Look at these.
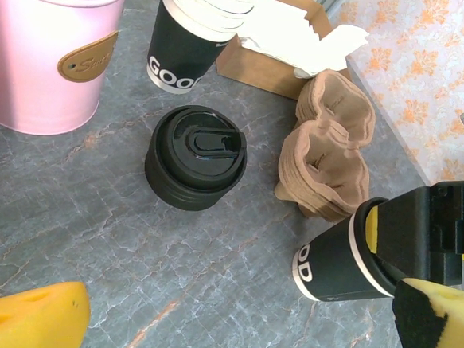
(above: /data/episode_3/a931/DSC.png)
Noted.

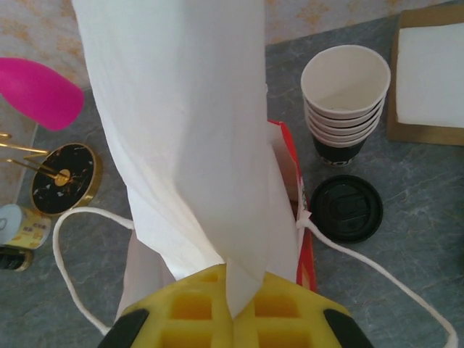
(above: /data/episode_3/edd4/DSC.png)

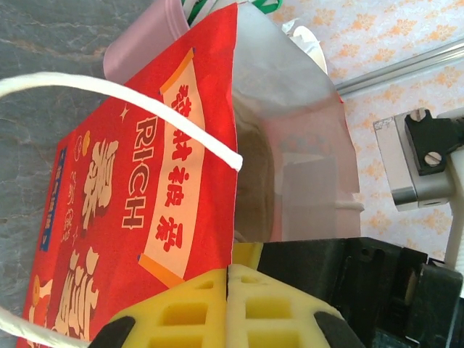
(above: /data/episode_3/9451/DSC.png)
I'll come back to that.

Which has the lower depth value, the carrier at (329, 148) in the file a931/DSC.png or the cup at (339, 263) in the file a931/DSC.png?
the cup

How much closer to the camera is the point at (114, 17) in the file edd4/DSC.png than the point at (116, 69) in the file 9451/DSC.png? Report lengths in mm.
272 mm

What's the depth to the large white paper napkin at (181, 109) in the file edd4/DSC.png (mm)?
73 mm

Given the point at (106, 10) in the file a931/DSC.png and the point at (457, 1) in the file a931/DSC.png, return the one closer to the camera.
the point at (106, 10) in the file a931/DSC.png

